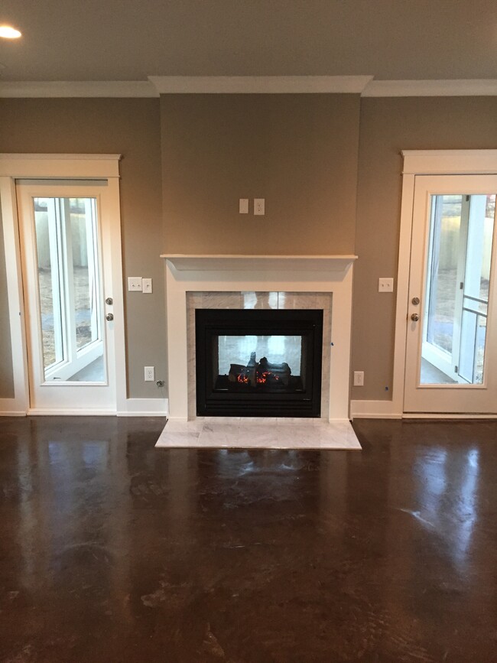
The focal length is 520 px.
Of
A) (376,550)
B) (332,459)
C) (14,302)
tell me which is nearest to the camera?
(376,550)

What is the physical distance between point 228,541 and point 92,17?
277 cm

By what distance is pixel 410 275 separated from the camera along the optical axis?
417cm

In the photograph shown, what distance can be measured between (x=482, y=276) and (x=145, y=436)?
2.98m

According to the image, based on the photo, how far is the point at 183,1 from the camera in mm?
2469

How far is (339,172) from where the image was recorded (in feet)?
12.6

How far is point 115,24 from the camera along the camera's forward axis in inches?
108

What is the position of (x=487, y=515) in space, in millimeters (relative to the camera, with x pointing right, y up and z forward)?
(1321, -1015, 2854)

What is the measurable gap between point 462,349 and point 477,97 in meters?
1.97

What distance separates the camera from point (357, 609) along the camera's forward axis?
2137 millimetres

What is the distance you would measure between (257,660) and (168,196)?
3.05 meters

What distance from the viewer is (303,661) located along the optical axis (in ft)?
6.13

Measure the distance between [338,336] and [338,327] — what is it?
7 centimetres

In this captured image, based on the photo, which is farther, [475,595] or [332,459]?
[332,459]

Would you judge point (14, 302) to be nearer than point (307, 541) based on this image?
No

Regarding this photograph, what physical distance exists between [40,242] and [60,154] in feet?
2.36

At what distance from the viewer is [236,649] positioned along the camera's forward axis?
6.31ft

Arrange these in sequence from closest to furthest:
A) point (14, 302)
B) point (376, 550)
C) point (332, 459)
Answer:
point (376, 550)
point (332, 459)
point (14, 302)

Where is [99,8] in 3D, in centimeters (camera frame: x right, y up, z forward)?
(-74, 160, 256)

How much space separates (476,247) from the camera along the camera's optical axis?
164 inches

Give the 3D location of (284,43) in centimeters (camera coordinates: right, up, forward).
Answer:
(21, 168, 301)

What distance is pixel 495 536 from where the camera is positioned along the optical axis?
2641mm
